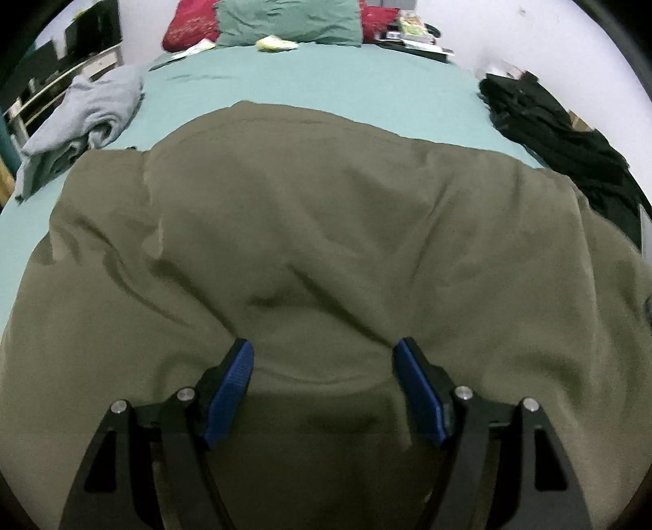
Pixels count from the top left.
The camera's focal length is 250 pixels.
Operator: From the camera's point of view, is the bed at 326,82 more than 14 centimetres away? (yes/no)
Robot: Yes
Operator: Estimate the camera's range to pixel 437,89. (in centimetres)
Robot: 40.7 centimetres
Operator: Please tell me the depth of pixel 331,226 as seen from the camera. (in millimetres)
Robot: 131 millimetres
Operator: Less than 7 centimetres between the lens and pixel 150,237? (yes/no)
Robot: No
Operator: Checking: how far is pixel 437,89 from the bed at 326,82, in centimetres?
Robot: 27.7 centimetres
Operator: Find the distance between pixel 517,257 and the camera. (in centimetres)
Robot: 13.3 centimetres
